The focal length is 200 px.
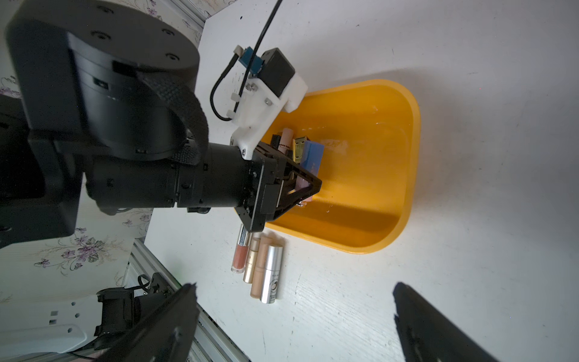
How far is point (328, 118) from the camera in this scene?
29.3cm

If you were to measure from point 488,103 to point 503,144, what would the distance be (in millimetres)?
42

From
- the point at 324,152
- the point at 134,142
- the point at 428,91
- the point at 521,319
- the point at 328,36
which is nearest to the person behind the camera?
the point at 134,142

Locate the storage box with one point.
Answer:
(407,157)

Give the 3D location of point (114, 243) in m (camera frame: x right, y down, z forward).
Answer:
(-0.543, 0.182, 0.623)

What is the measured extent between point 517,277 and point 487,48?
8.20 inches

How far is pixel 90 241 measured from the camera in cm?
57.9

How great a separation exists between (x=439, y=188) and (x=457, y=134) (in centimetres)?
5.5

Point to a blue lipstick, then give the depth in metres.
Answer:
[311, 157], 0.248 metres

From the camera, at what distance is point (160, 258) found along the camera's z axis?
21.15 inches

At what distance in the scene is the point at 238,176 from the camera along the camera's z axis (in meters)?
0.181

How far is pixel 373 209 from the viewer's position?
244 millimetres

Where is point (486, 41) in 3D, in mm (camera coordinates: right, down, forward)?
(205, -135, 212)

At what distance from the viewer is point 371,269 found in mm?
235

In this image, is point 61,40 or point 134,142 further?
point 134,142

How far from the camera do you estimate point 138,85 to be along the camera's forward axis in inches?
3.66

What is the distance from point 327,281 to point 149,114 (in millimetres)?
251

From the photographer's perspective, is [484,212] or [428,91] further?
[428,91]

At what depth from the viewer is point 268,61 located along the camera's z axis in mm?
170
